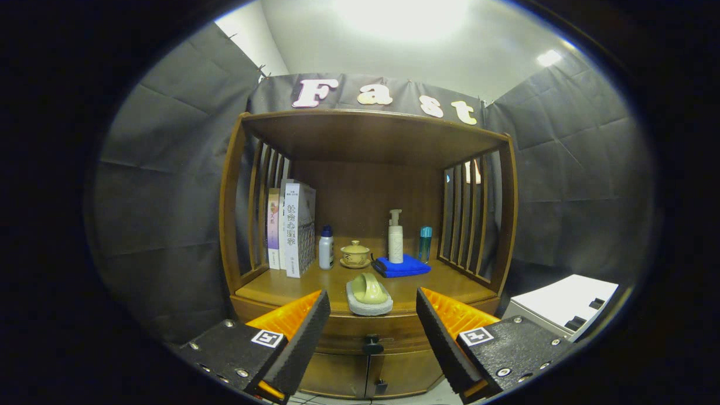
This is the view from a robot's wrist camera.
From the viewpoint, the folded blue cloth located at (402, 266) is farther than the pale green handle located at (369, 293) by approximately 7.4 inches.
From the camera's viewpoint, the closer of the wooden cabinet located at (365, 320) and the slim blue bottle located at (425, 244) is the wooden cabinet.
The distance from the camera to the saucer located at (355, 265) is 19.8 inches.
